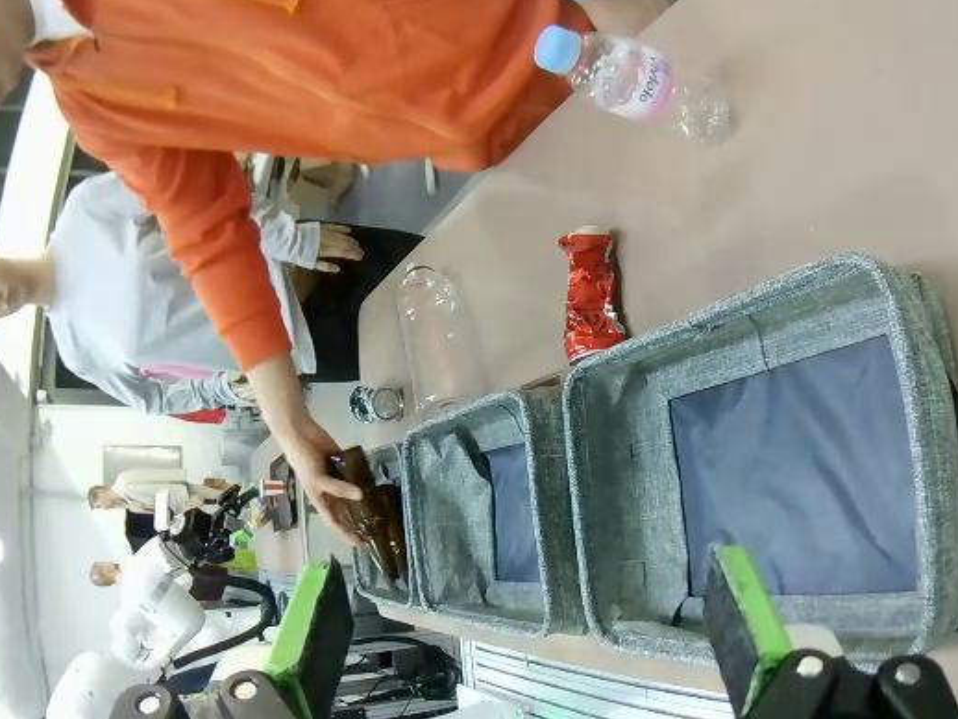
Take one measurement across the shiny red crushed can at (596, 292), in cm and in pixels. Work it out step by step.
True size ≈ 4.6 cm
Endpoints: (569, 296), (618, 289)
Size in pixels = √((618 - 569)² + (296 - 289)²) = 49 px
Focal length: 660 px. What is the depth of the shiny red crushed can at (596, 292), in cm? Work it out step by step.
Distance from the camera = focal length × true size / size in pixels = 660 × 4.6 / 49 = 62.0 cm
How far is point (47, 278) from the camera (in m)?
1.012
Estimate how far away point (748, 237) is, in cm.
47.7
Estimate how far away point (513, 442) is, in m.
0.750
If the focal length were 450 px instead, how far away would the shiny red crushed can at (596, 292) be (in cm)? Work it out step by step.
Distance from the camera = focal length × true size / size in pixels = 450 × 4.6 / 49 = 42.2 cm
